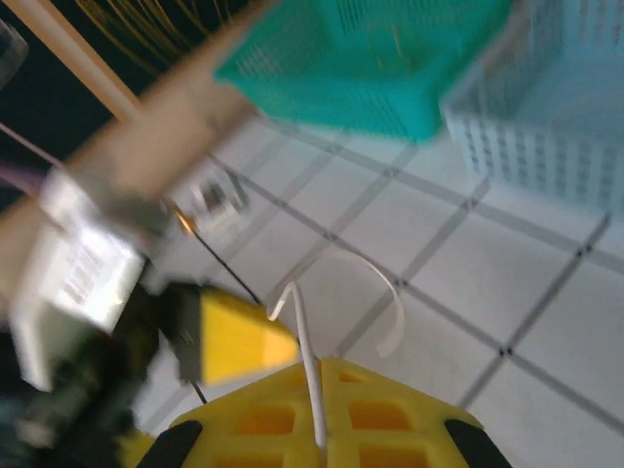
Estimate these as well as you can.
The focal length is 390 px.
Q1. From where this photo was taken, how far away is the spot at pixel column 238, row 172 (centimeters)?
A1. 56.1 centimeters

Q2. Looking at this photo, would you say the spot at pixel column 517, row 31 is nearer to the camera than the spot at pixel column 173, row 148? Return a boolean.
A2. true

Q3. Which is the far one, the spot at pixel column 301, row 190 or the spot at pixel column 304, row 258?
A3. the spot at pixel column 301, row 190

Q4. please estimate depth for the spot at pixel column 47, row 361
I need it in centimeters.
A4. 15.2 centimeters

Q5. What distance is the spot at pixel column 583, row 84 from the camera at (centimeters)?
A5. 37.7 centimeters

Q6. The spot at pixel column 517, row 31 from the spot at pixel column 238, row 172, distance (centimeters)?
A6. 37.5 centimeters

